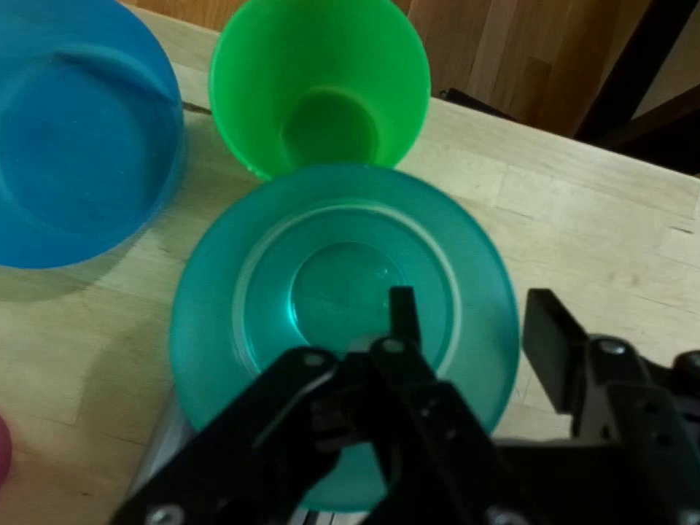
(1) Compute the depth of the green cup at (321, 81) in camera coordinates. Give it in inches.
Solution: 10.2
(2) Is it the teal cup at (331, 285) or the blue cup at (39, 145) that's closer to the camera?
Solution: teal cup
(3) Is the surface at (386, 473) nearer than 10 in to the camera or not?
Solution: yes
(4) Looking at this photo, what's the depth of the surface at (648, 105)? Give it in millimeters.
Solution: 1101
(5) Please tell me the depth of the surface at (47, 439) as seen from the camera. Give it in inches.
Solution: 10.6
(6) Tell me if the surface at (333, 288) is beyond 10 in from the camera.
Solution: no
